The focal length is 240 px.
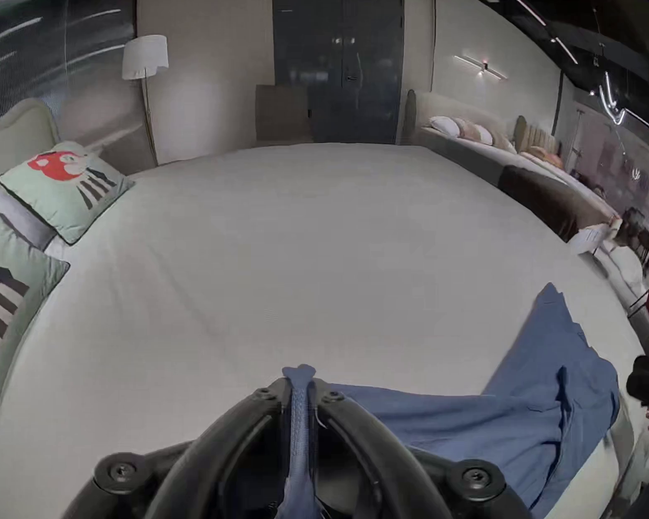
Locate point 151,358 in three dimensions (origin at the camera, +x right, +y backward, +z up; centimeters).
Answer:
(-20.6, -21.4, -11.5)

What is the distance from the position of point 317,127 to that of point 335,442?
280.1 cm

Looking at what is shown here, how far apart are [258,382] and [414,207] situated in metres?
0.502

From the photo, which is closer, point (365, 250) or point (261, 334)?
point (261, 334)

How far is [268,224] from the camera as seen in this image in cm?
44.6

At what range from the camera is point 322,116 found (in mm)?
2340

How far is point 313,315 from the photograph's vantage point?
0.283 m

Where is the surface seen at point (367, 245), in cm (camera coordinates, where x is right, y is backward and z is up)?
(7.4, -40.3, 2.4)

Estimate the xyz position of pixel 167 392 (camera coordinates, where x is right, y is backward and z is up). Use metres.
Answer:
(-0.166, -0.187, -0.140)

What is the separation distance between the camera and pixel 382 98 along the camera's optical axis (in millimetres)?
2364

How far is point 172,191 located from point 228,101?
195.8 centimetres

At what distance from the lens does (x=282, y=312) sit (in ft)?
0.936

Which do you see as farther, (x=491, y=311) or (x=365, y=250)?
(x=365, y=250)

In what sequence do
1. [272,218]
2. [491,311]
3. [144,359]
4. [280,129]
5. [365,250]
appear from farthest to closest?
[280,129] > [272,218] > [365,250] > [491,311] > [144,359]

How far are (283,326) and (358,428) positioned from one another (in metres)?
0.213

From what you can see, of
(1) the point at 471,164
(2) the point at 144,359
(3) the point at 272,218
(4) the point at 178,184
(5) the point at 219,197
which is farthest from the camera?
(1) the point at 471,164

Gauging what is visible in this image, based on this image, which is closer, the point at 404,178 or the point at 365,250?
the point at 365,250

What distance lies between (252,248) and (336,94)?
2597 mm

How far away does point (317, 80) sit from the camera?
2077 mm

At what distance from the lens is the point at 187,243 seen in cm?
39.6

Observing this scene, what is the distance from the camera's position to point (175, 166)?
33.27 inches

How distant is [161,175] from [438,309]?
1.026 metres

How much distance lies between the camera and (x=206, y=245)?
390 millimetres
